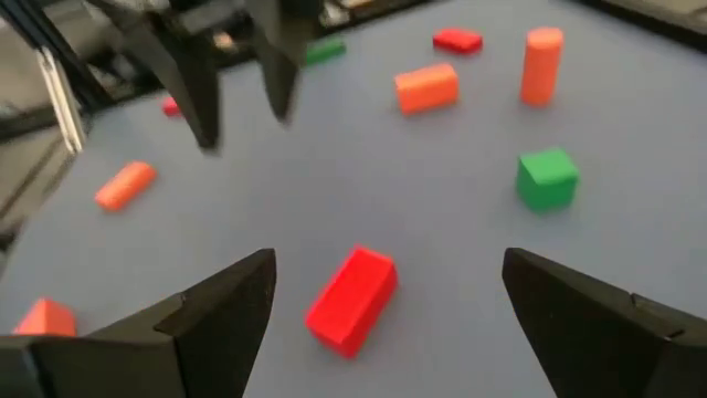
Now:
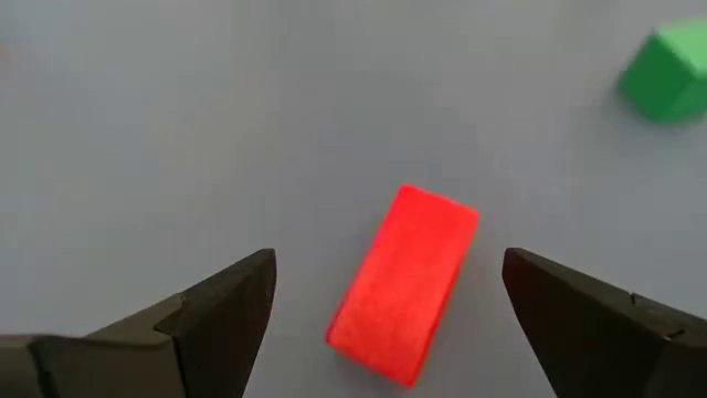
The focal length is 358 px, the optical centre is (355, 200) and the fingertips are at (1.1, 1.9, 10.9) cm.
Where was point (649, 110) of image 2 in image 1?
[529, 202]
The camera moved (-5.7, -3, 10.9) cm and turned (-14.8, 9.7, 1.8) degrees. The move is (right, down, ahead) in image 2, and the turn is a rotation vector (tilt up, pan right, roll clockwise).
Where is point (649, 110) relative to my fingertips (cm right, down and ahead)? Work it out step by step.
Same point in image 1: (529, 202)
Lens distortion: small
With the camera's turn undone = (529, 202) rotated by (14.8, -9.7, -1.8) degrees = (462, 106)
Parallax in x = 462 - 649 = -187 px
Pixels from centre = 462 - 355 = 107 px
Depth = (focal length × move right - pixels from centre × move ahead) / parallax = (358 × (-5.7) - 107 × 10.9) / (-187) = (-2040.6 - 1166.3) / (-187) = -3206.9 / (-187) = 17.1 cm
Right of the camera ≈ 14.2 cm
Down from the camera ≈ -4.4 cm
From the fingertips = (right, down, depth) - fingertips = (14.2, -4.4, 17.1) - (1.1, 1.9, 10.9) = (13.1, -6.3, 6.2) cm
If I closed now, would that point be between the fingertips? no
